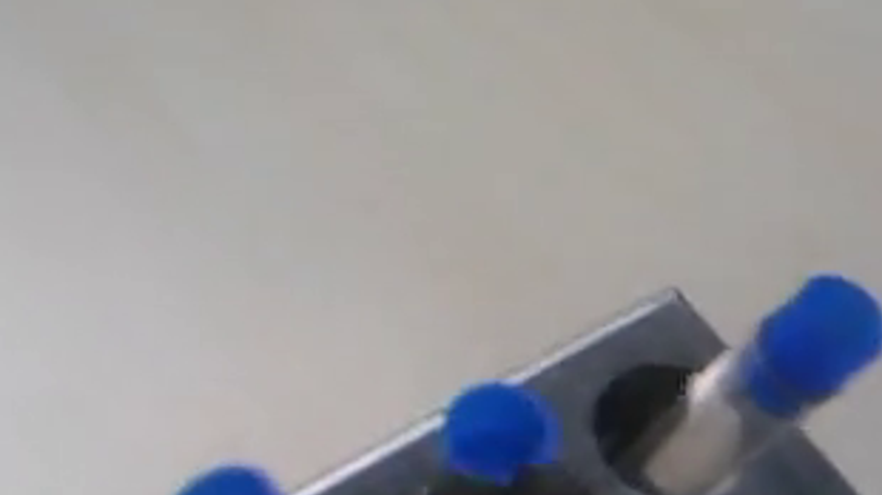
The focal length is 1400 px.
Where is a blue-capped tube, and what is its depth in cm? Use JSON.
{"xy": [817, 342], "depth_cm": 16.2}
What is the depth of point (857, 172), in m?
0.349
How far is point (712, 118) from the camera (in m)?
0.354
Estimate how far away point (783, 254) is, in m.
0.327
